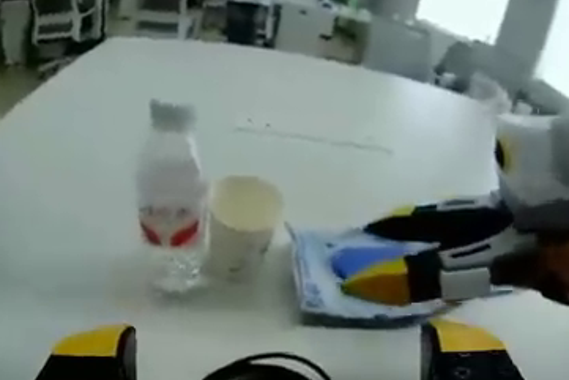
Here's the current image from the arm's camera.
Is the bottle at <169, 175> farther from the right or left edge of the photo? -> Right.
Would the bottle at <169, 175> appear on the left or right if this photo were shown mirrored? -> Right.
